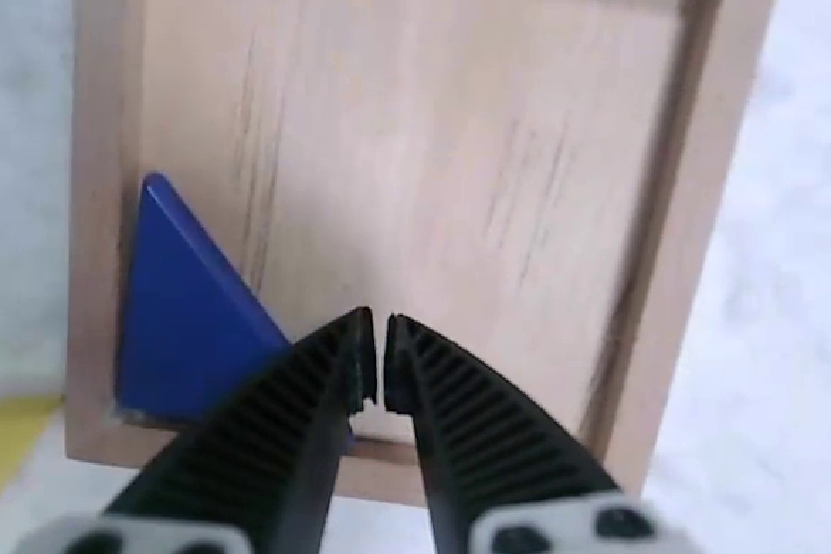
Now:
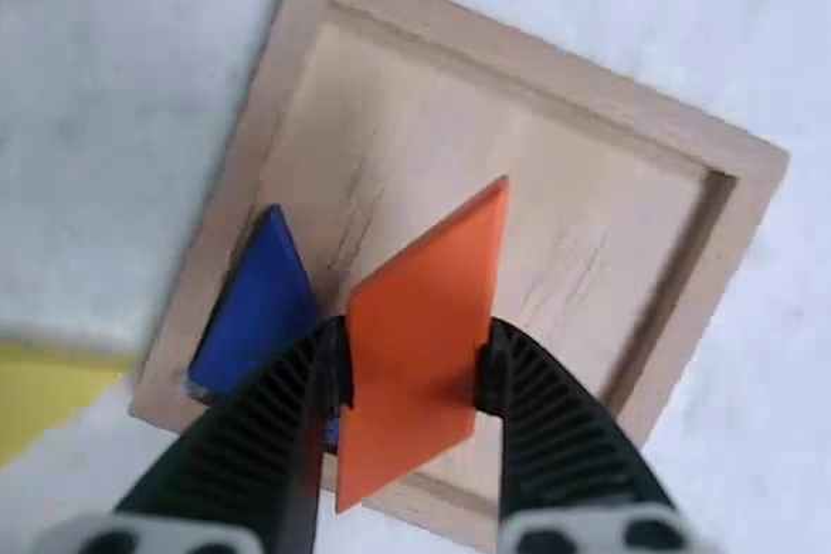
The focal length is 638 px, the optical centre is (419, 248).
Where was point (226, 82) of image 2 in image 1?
[54, 41]
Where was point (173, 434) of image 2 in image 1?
[124, 466]
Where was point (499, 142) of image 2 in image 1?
[406, 28]
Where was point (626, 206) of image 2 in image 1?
[586, 69]
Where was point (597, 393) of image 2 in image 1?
[606, 308]
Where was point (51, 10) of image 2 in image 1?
out of view
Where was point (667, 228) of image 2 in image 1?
[645, 84]
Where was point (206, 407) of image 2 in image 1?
[145, 429]
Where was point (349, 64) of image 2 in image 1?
out of view
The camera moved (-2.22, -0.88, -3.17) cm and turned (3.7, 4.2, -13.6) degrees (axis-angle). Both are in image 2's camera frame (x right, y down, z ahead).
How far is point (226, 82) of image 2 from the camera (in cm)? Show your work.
In image 1: (54, 41)
Lens distortion: small
Without the rotation = (54, 41) rotated by (-3.7, -4.2, 13.6) degrees = (56, -9)
Disparity in x = 56 - 226 = -170 px
Pixels from centre = 56 - 419 = -363 px
Depth = (focal length × move right - pixels from centre × move ahead) / disparity = (638 × (-2.22) - (-363) × (-3.17)) / (-170) = (-1416.36 - 1150.71) / (-170) = -2567.07 / (-170) = 15.1 cm
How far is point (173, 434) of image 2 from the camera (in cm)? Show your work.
In image 1: (124, 466)
Lens distortion: small
Without the rotation = (124, 466) rotated by (-3.7, -4.2, 13.6) degrees = (7, 436)
Disparity in x = 7 - 173 = -166 px
Pixels from centre = 7 - 419 = -412 px
Depth = (focal length × move right - pixels from centre × move ahead) / disparity = (638 × (-2.22) - (-412) × (-3.17)) / (-166) = (-1416.36 - 1306.04) / (-166) = -2722.4 / (-166) = 16.4 cm
